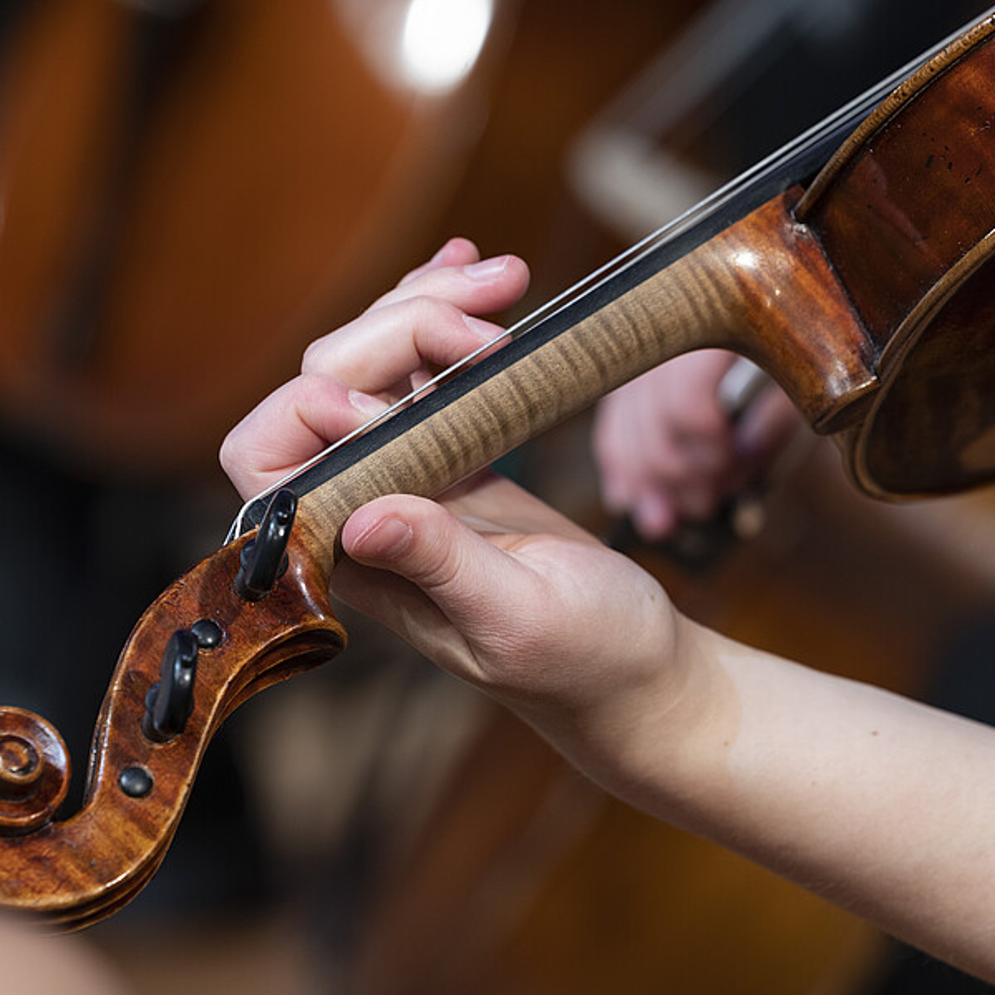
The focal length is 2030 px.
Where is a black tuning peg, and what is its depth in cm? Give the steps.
Location: (267, 549)
Edges: (247, 599), (289, 491)
Size in the image = √((289 − 247)² + (599 − 491)²) = 116 px
True size ≈ 2.3 cm
Distance = focal length × true size / size in the image = 2030 × 2.3 / 116 = 40.2 cm
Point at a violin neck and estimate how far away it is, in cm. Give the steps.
Location: (616, 357)
Edges: (297, 491), (834, 282)
Size in the image = √((834 − 297)² + (491 − 282)²) = 576 px
True size ≈ 12.7 cm
Distance = focal length × true size / size in the image = 2030 × 12.7 / 576 = 44.8 cm
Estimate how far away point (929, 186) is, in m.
0.43
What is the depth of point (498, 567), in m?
0.43
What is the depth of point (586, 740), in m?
0.48
